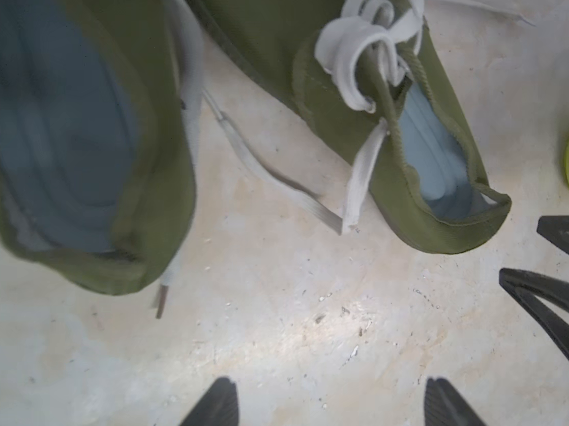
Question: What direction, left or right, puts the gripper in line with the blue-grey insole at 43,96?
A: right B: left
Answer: B

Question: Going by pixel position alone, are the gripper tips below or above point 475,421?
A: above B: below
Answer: A

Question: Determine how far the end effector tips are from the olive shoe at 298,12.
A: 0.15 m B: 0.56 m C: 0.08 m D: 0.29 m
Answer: A

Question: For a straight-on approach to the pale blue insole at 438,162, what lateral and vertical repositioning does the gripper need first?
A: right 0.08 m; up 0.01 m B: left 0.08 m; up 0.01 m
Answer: A

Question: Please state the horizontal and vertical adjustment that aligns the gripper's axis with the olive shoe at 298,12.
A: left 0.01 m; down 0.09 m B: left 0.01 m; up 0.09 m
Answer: B

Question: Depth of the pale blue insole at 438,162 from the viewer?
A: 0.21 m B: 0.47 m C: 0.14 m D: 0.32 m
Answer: A

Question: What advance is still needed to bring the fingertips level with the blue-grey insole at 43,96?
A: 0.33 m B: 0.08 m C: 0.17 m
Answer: B

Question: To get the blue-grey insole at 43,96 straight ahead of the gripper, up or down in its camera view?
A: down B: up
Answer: B

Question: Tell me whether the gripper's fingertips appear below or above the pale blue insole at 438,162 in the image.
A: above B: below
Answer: B

